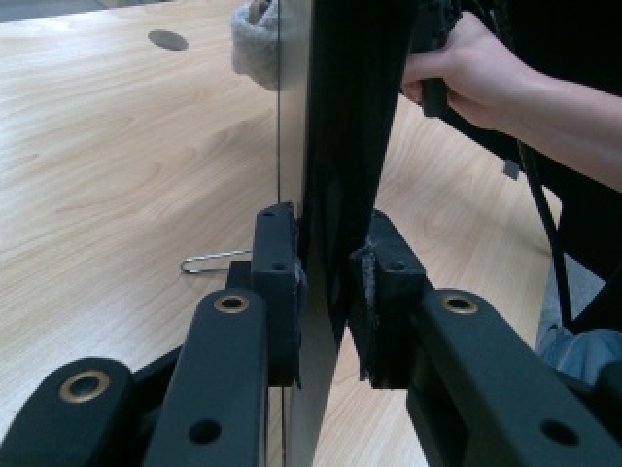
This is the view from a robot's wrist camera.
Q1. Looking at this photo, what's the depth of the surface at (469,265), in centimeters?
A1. About 43.1 cm.

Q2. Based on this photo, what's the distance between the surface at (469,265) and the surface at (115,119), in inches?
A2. ~14.5 in

